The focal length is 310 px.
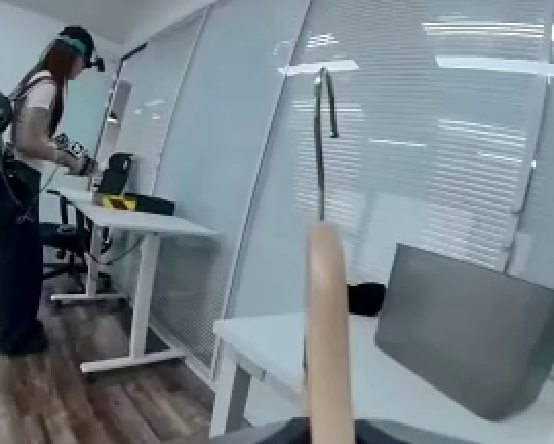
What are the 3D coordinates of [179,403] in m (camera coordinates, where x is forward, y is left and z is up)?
(1.345, 0.503, -0.863)

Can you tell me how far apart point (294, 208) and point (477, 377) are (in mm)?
1029

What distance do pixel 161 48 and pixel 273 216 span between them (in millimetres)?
2460

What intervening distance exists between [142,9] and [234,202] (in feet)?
11.838

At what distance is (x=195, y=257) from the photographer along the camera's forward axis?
180.4cm

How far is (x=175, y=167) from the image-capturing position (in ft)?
6.993

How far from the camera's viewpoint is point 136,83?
10.239 feet

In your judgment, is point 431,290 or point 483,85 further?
point 483,85

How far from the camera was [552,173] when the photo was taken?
0.691 meters

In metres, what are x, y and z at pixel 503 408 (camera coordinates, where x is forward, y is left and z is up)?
(0.353, -0.355, -0.290)

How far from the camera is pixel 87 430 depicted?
40.17 inches

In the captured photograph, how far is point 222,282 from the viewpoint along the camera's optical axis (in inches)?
63.11

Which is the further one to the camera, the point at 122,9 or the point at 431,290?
the point at 122,9

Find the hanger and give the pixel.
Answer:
(329, 432)

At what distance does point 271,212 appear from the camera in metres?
1.432

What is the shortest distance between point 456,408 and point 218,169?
5.321 ft

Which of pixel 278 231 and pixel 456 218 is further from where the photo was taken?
pixel 278 231

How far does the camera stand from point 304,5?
1.537 metres
